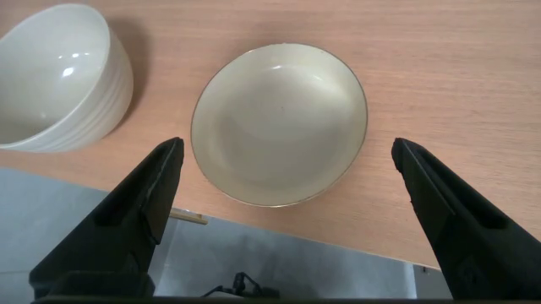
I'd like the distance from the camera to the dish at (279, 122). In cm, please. 23.6 centimeters
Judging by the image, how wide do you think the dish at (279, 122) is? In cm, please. 14.0 centimeters
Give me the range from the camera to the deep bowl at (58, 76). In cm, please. 29.6 centimeters
